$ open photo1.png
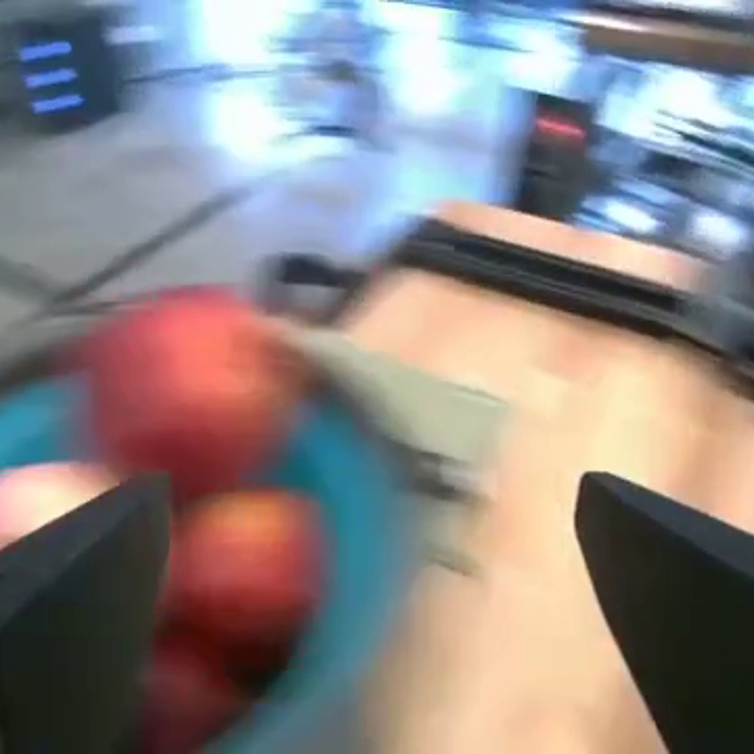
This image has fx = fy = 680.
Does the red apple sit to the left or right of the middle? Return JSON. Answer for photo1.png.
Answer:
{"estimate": "left"}
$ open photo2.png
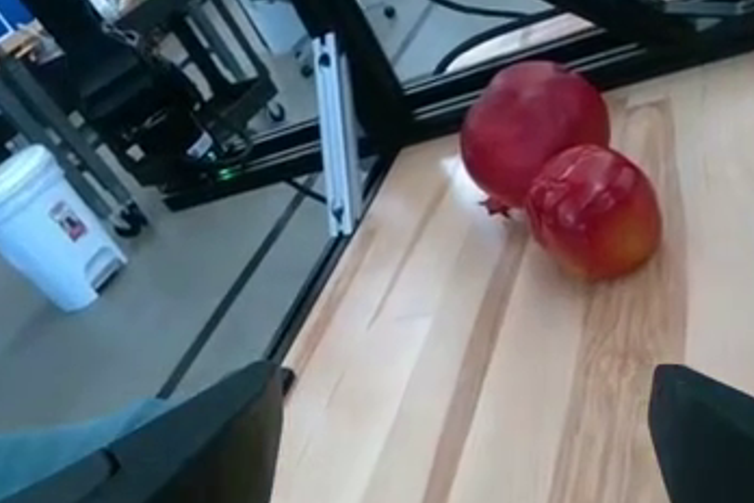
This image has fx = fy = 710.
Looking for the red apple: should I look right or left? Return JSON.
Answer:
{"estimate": "right"}
